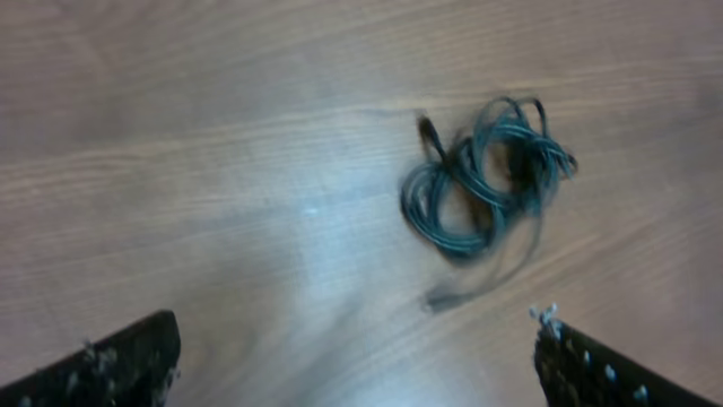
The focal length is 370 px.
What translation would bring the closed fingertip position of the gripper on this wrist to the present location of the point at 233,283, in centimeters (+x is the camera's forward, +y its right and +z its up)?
(18.1, -9.6, -2.6)

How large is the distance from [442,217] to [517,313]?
0.350 feet

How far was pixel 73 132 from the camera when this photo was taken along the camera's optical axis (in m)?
0.270

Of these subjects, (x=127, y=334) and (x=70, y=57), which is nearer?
(x=127, y=334)

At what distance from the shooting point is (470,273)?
315 millimetres

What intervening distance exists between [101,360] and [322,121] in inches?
10.29

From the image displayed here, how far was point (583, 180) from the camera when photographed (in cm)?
35.3

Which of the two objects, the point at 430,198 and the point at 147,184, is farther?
the point at 430,198

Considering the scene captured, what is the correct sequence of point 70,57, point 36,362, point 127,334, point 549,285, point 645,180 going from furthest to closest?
point 645,180
point 549,285
point 70,57
point 36,362
point 127,334

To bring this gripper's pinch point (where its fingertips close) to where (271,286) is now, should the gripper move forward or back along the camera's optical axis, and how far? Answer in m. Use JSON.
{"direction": "forward", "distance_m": 0.186}

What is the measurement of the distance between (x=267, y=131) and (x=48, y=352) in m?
0.216

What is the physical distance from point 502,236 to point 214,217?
240 millimetres

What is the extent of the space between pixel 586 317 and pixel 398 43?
30.2 centimetres

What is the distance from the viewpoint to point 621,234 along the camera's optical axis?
35.2cm

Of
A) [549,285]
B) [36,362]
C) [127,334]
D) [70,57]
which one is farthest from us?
[549,285]

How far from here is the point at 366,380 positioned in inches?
11.21

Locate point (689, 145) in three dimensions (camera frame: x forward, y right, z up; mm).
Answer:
(387, 348, 63)

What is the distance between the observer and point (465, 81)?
34.4 cm

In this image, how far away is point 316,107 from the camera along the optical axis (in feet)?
1.018

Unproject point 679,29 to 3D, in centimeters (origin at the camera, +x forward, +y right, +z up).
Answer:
(41.1, 35.8, 19.6)

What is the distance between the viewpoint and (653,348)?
33.9 cm

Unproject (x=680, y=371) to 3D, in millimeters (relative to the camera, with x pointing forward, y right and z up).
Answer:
(341, 298, -157)

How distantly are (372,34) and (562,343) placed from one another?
312 mm

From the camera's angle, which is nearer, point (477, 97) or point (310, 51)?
point (310, 51)

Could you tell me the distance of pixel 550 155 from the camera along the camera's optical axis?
30.8 cm

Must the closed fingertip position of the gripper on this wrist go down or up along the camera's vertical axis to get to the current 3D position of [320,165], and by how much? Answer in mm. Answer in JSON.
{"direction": "up", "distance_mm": 65}

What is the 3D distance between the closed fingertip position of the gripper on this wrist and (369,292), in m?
0.203
